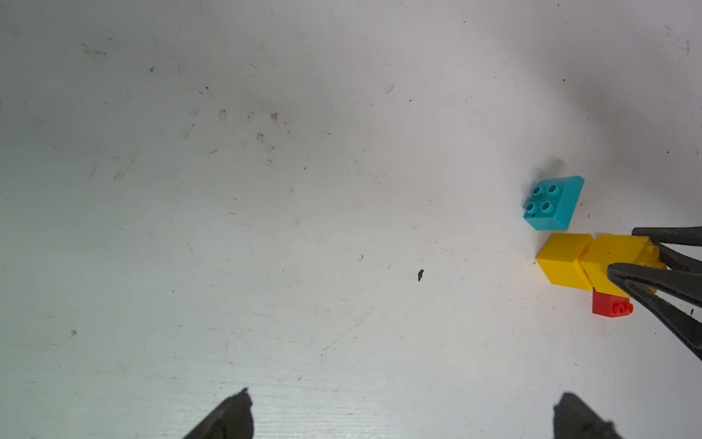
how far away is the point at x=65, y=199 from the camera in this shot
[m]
The point at x=65, y=199 appears at a camera distance of 0.187 m.
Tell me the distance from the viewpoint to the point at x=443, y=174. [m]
The estimated depth of the point at x=443, y=174 from the camera is 0.260 m.
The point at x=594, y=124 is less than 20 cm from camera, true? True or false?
false
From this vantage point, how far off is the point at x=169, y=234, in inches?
The point at x=169, y=234 is at a depth of 7.9 in.
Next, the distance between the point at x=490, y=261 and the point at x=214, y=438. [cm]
Between the point at x=490, y=261 and the point at x=214, y=438, the distance is 24.0 cm.
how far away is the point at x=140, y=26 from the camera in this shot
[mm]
Seen from the camera, the point at x=140, y=26 lies at a depth of 197 mm.
